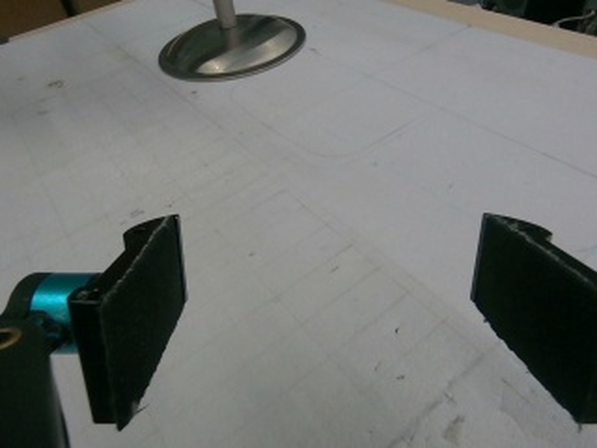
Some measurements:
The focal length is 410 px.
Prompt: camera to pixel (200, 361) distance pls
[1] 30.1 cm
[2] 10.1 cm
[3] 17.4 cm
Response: [3] 17.4 cm

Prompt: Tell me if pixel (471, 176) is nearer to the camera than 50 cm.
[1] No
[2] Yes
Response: [2] Yes

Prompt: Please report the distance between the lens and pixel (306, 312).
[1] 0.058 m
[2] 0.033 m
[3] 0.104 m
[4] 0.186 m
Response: [4] 0.186 m

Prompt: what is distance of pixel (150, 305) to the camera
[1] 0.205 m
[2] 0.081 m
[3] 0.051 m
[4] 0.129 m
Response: [2] 0.081 m

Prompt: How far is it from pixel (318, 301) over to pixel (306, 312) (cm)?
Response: 0.8 cm

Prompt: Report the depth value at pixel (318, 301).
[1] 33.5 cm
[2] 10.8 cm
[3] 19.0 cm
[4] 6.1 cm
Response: [3] 19.0 cm

